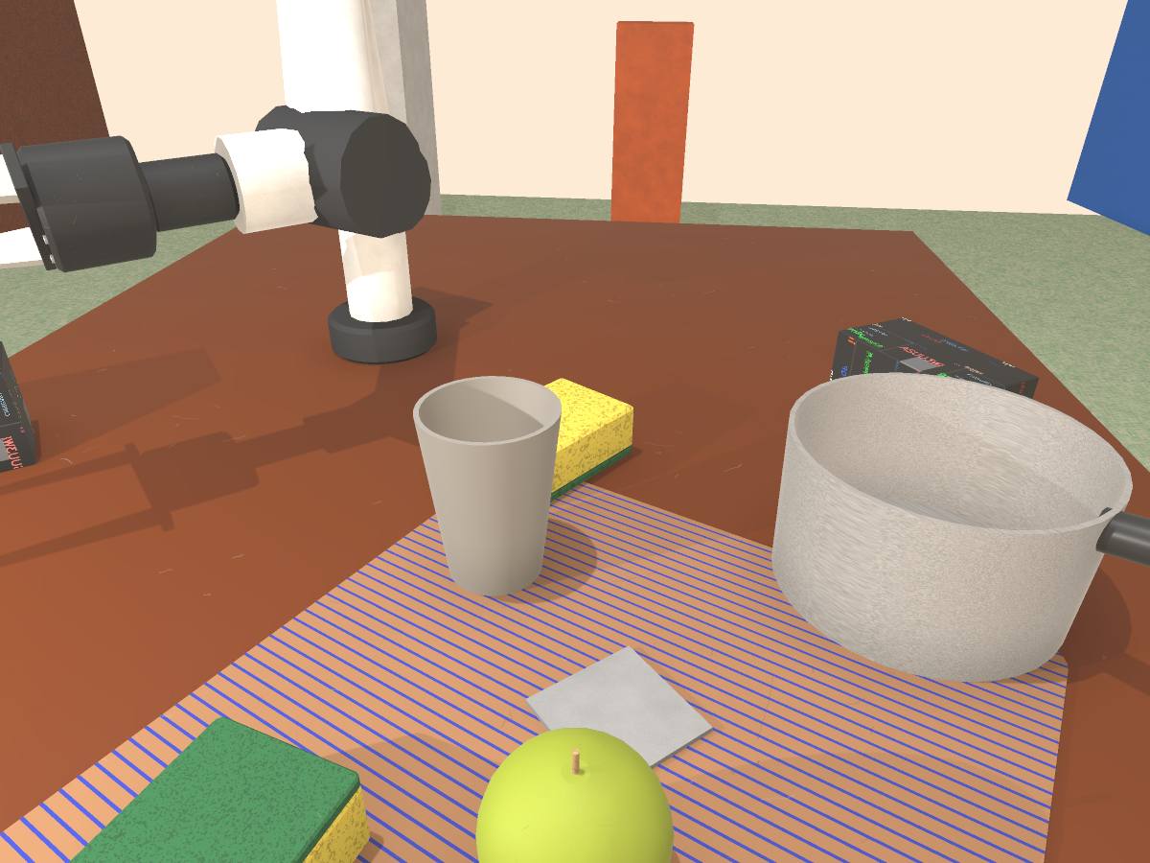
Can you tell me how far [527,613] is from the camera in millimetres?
450

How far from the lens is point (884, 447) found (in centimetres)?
52.9

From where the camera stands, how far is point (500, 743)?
14.68 inches

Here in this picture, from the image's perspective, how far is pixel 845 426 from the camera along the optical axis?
516mm

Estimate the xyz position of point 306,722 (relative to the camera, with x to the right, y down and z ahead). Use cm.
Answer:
(-12.8, 13.9, 38.2)

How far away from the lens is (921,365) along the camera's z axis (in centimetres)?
56.7

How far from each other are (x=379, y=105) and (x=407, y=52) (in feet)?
8.378

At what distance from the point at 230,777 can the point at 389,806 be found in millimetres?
69

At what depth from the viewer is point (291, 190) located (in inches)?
19.51

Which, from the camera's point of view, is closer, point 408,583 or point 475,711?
point 475,711

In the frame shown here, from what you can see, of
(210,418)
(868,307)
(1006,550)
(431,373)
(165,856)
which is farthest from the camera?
(868,307)

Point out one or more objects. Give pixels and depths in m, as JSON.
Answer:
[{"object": "tile", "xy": [623, 707], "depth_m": 0.389}]

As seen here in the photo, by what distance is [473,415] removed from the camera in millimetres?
472

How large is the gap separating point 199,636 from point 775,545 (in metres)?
0.330

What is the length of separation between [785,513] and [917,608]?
88 millimetres

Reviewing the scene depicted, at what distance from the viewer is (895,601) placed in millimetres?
396

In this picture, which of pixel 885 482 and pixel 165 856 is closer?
pixel 165 856

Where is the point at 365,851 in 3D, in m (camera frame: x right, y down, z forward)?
(-0.085, 0.171, 0.326)
